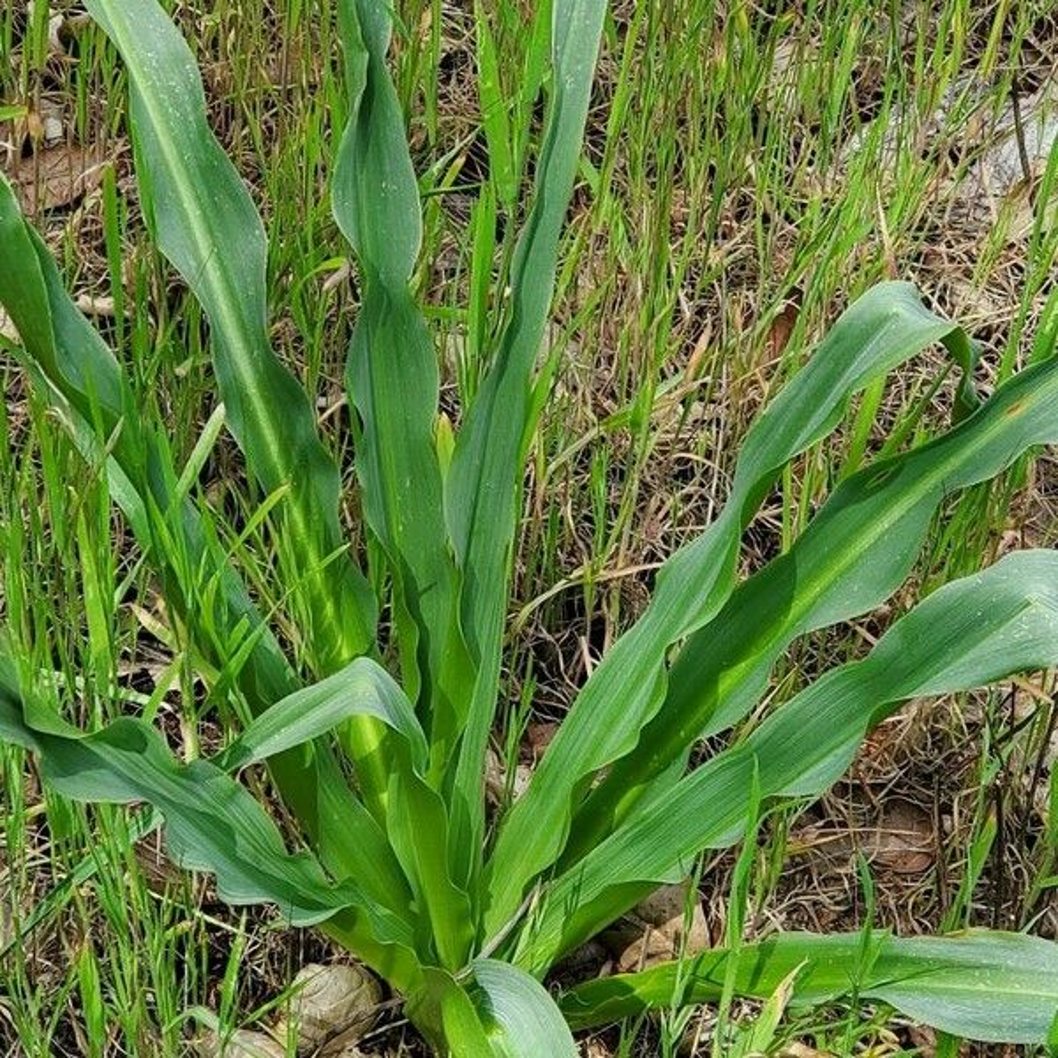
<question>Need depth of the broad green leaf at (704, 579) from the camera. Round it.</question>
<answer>100 centimetres</answer>
